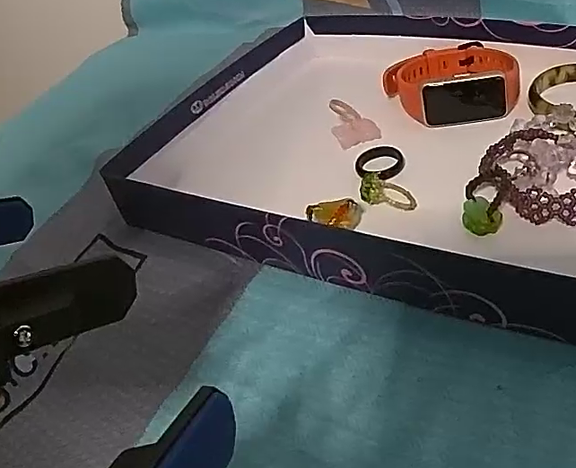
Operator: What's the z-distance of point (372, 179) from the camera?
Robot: 24.0 cm
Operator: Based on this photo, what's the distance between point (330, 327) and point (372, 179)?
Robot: 7.8 cm
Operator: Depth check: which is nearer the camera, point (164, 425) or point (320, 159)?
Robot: point (164, 425)
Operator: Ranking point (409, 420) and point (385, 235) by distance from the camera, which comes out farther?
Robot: point (385, 235)
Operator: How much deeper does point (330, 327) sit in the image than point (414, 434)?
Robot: 4.1 cm
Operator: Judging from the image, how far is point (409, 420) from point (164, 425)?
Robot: 8.5 cm
